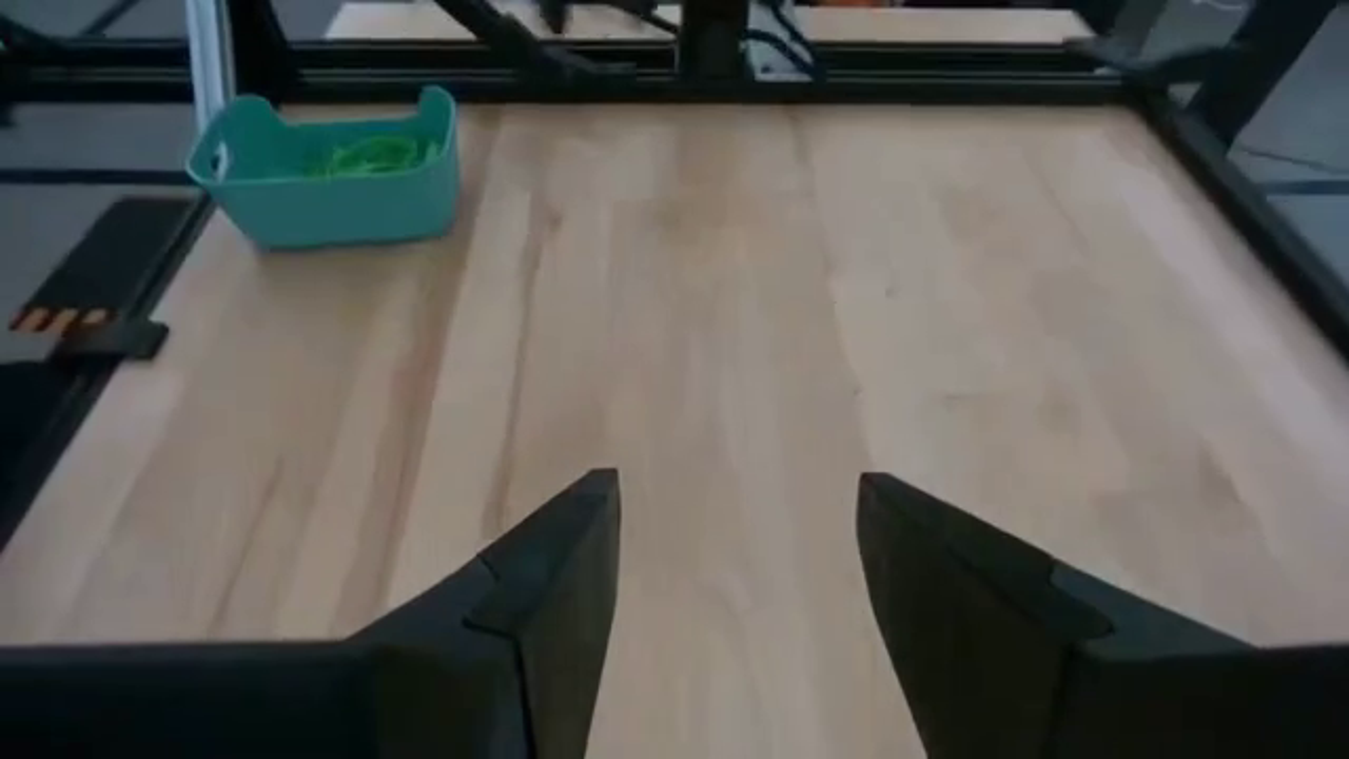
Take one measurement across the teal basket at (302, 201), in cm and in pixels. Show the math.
Actual size ≈ 15.5 cm
Opposite edges: (190, 175), (456, 163)
Size in the image = √((456 − 190)² + (175 − 163)²) = 266 px
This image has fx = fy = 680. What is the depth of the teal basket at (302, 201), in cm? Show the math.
Distance from the camera = focal length × actual size ÷ size in the image = 680 × 15.5 ÷ 266 = 39.6 cm
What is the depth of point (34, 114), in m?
0.539
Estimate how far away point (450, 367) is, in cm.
38.8
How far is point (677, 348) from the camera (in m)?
0.401
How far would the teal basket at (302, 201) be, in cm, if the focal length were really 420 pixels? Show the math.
Distance from the camera = focal length × actual size ÷ size in the image = 420 × 15.5 ÷ 266 = 24.5 cm
